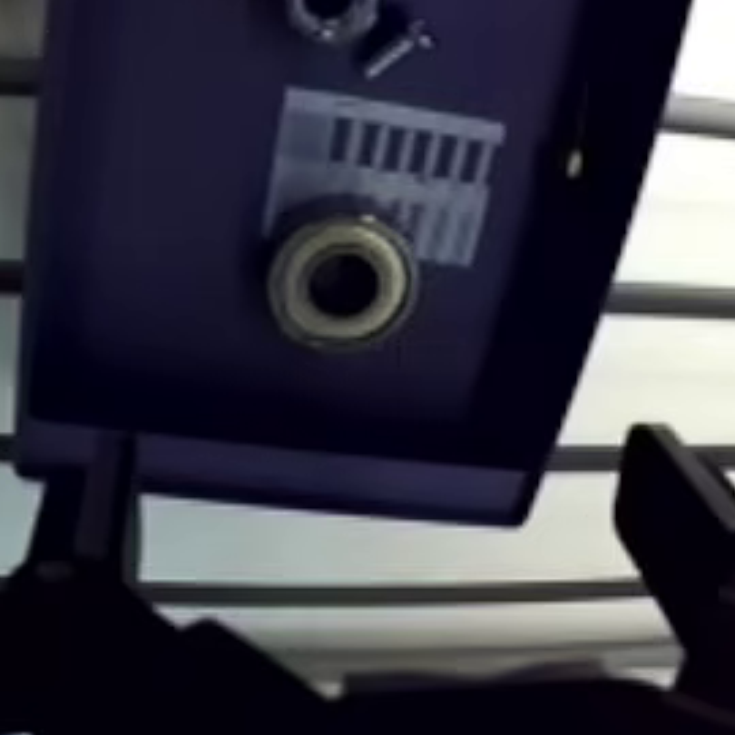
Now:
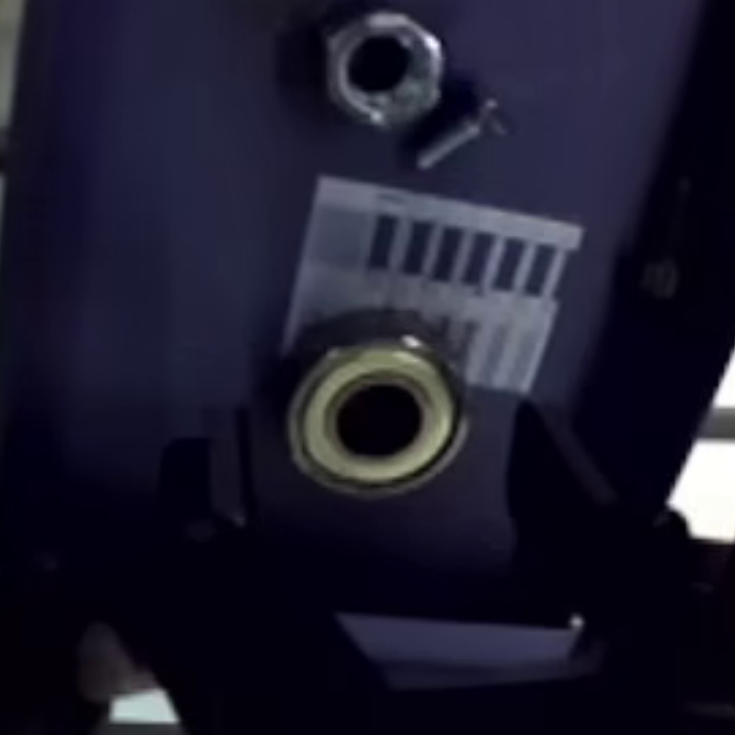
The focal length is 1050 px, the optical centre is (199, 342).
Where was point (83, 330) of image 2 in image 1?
[99, 220]
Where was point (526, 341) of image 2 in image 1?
[465, 220]
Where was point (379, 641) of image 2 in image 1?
[356, 476]
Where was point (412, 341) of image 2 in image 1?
[368, 218]
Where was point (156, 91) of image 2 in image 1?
[154, 23]
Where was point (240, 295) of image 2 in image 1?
[227, 187]
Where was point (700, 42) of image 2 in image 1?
out of view
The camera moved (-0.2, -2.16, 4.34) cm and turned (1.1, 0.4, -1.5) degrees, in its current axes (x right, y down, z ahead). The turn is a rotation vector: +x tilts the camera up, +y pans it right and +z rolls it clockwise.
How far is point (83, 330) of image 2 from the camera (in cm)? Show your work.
Same point in image 1: (99, 220)
Lens distortion: small
Without the rotation = (99, 220) rotated by (-1.1, -0.4, 1.5) degrees = (95, 238)
Parallax in y = 238 - 330 = -92 px
Pixels from centre = 238 - 342 = -104 px
Depth = (focal length · move down - pixels from centre · move ahead) / parallax = (1050 · (-2.16) - (-104) · 4.34) / (-92) = (-2268 - (-451.36)) / (-92) = -1816.64 / (-92) = 19.7 cm
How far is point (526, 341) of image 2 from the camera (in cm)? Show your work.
Same point in image 1: (465, 220)
Lens distortion: too large to triangulate
Depth ≈ 19.1 cm
